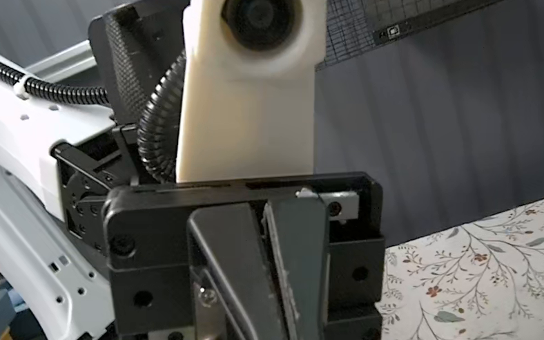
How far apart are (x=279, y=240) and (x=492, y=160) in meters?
0.627

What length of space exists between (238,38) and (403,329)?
1.414ft

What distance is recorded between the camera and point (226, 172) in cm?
17.3

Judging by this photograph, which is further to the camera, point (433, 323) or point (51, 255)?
point (433, 323)

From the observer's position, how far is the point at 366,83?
656 mm

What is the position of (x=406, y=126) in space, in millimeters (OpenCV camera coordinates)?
(195, -56, 669)

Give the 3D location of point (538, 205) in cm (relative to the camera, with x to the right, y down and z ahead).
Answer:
(35.5, 4.5, 59.5)

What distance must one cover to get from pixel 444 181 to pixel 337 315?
0.565m

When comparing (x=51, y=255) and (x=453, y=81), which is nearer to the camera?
(x=51, y=255)

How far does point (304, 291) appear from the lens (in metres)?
0.124

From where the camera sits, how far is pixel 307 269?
131 millimetres

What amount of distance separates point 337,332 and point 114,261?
0.084 meters

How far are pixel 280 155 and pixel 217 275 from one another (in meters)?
0.057

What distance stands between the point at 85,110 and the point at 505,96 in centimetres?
55.6

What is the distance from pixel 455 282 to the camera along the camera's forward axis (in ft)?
1.706

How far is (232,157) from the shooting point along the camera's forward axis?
0.557ft

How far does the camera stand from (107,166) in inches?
11.20

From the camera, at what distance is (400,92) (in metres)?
0.656

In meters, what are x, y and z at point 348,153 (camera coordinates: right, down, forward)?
(0.115, -0.021, 0.685)

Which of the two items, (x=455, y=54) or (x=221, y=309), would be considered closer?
(x=221, y=309)

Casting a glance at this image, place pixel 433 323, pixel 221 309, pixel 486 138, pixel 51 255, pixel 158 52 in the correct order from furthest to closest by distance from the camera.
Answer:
pixel 486 138 > pixel 433 323 > pixel 51 255 > pixel 158 52 > pixel 221 309

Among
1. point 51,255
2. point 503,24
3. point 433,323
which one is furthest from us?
point 503,24

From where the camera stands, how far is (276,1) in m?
0.133
